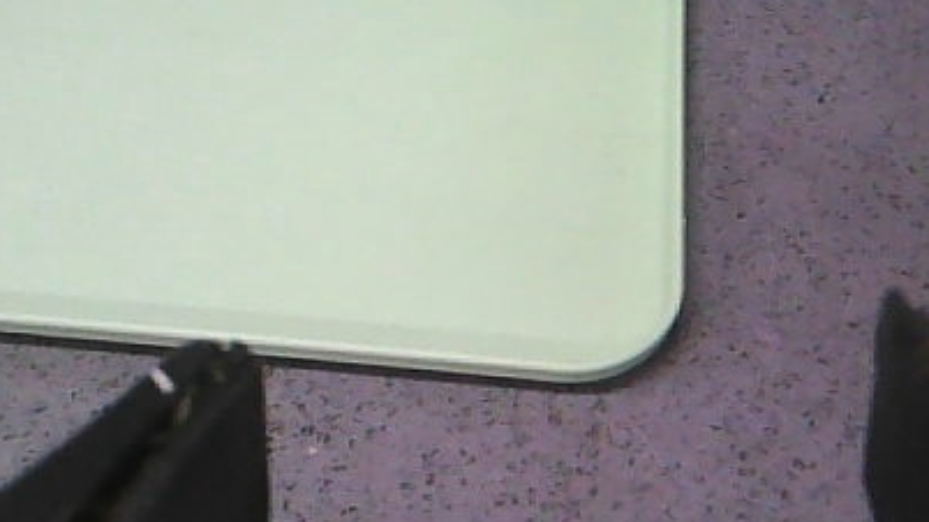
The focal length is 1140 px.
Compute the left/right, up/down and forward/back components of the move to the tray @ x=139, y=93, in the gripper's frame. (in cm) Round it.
It's 15 cm left, 7 cm down and 29 cm forward.
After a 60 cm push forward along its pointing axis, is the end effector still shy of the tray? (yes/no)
No.
